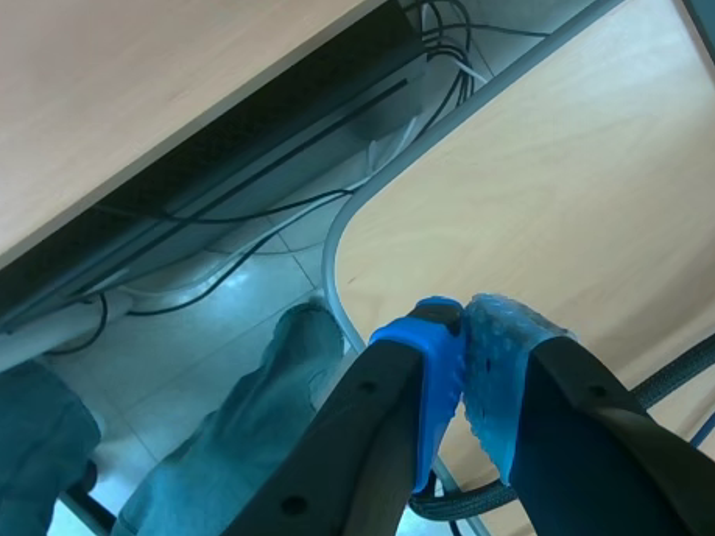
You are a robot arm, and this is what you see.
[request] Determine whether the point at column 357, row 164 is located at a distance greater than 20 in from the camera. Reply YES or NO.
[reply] YES
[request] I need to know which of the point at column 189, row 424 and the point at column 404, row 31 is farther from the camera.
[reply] It would be the point at column 189, row 424.
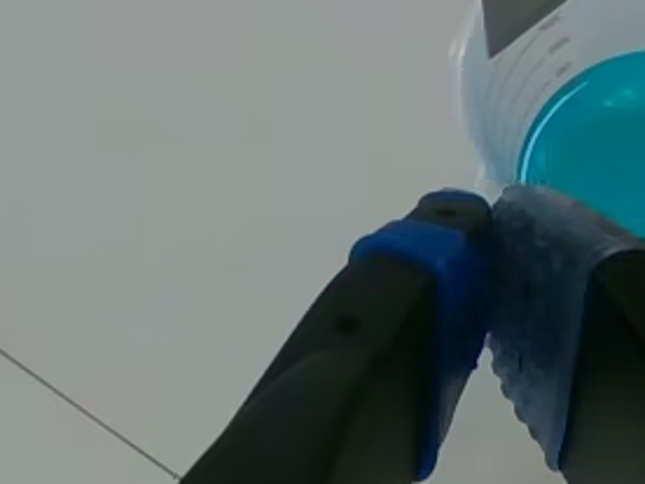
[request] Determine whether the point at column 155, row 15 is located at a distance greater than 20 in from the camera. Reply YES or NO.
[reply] NO
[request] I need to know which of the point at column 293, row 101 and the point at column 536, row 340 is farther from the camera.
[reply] It would be the point at column 293, row 101.
